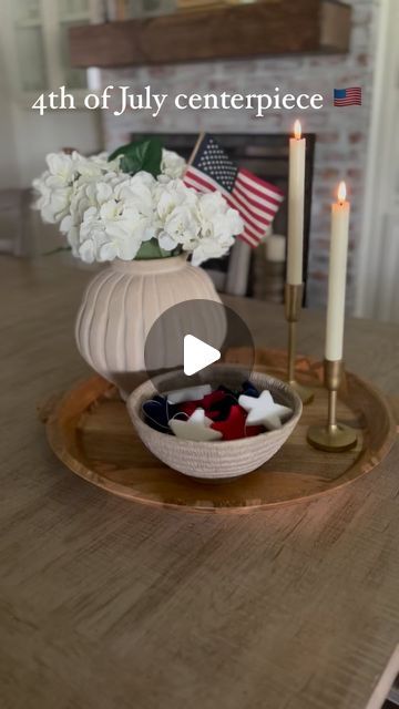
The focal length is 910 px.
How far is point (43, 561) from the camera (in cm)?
103.6
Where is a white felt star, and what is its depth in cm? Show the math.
Pixel: (195, 428)
Opposite edges: (169, 423), (221, 432)
Apparent size = sqrt((221 - 169)^2 + (432 - 423)^2) = 53 px
Actual size ≈ 6.5 cm
Distance from the camera = focal length * actual size / apparent size = 910 * 6.5 / 53 = 111.6 cm
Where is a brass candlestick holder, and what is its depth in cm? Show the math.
Pixel: (292, 337)
Opposite edges: (289, 284), (303, 402)
Apparent size = sqrt((303 - 289)^2 + (402 - 284)^2) = 119 px
Actual size ≈ 18.2 cm
Distance from the camera = focal length * actual size / apparent size = 910 * 18.2 / 119 = 139.2 cm
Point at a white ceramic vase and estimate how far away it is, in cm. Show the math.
Pixel: (133, 311)
Opposite edges: (87, 361), (185, 256)
Apparent size = sqrt((185 - 87)^2 + (361 - 256)^2) = 144 px
Actual size ≈ 20.6 cm
Distance from the camera = focal length * actual size / apparent size = 910 * 20.6 / 144 = 130.2 cm
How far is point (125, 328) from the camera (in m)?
1.278
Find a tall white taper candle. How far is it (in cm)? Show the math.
Pixel: (337, 277)
Opposite edges: (333, 359), (341, 182)
Apparent size = sqrt((341 - 333)^2 + (359 - 182)^2) = 177 px
Actual size ≈ 22.7 cm
Distance from the camera = focal length * actual size / apparent size = 910 * 22.7 / 177 = 116.7 cm
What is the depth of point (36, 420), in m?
1.350
